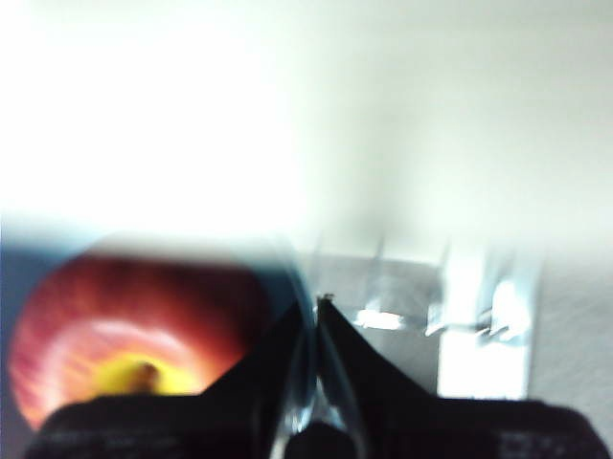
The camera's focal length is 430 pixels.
The apple located at (x=124, y=335) lies at roughly 113 millimetres from the camera.
Point (x=183, y=279) is at a depth of 119 millimetres.
Point (x=226, y=279) appears at a camera distance of 123 millimetres.
Measured point to point, the apple located at (x=124, y=335) and point (x=226, y=279) are 30 millimetres apart.
Ranking point (x=107, y=382) and point (x=433, y=154) by depth, the farther comes out as point (x=433, y=154).
In camera coordinates, point (x=49, y=261) has a depth of 136 millimetres.
Point (x=433, y=154) and point (x=183, y=279) sit about 148 millimetres from each other.
The camera depth at point (x=520, y=38) is 200 millimetres.
